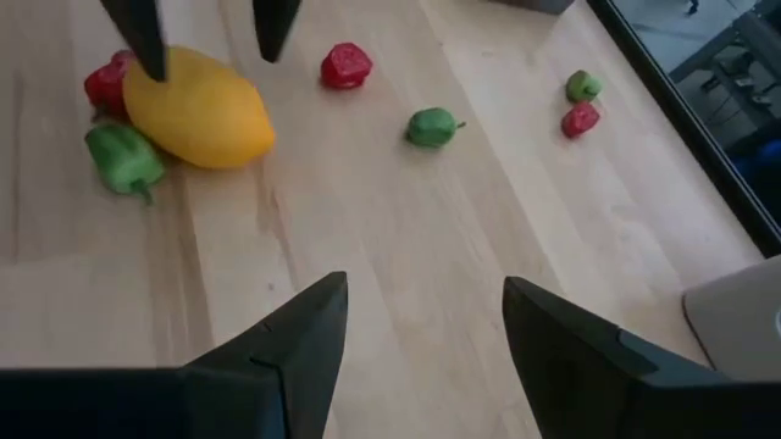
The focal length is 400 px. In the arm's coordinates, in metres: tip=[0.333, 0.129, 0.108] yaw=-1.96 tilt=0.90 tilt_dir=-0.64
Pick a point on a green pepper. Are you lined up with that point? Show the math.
Green pepper: pixel (128, 164)
Going straight down, the gripper lands at: (342, 361)
Gap right in the picture ≈ -0.119 m
Gap up in the picture ≈ 0.082 m
Picture right, in the arm's axes = (cos(yaw), sin(yaw)) = (cos(-1.96), sin(-1.96)) = (-0.379, -0.925)
Picture up, in the arm's axes = (-sin(yaw), cos(yaw)) = (0.925, -0.379)
Move = gap right * picture right + gap up * picture up = -0.119 * (-0.379, -0.925) + 0.082 * (0.925, -0.379) = (0.121, 0.079) m
Goal = tip + move = (0.333, 0.129) + (0.121, 0.079) = (0.454, 0.208) m
Length of the move = sqrt(0.121^2 + 0.079^2) = 0.145 m
Lined up (within 0.02 m)? 0.145 >= 0.02, so no
